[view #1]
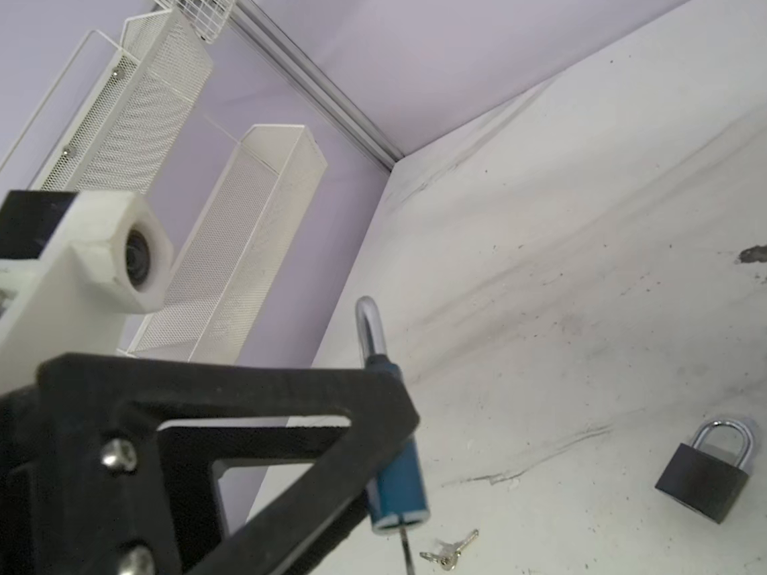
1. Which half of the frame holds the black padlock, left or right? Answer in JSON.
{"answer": "right"}
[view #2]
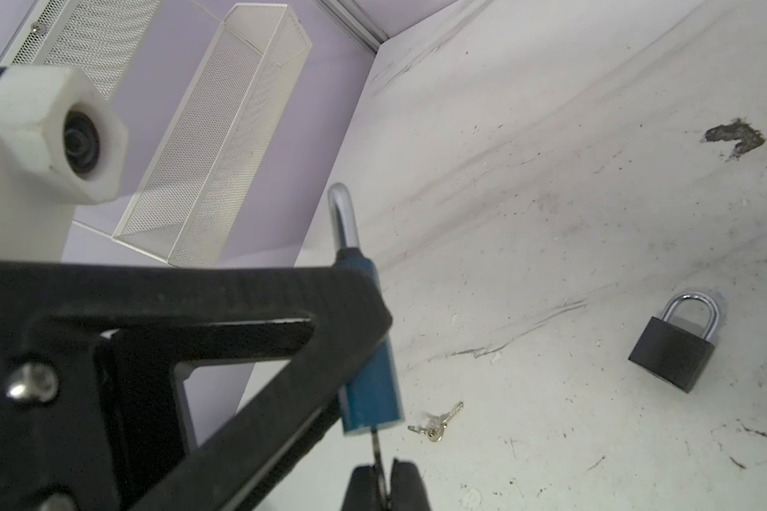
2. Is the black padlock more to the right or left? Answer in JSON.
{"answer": "right"}
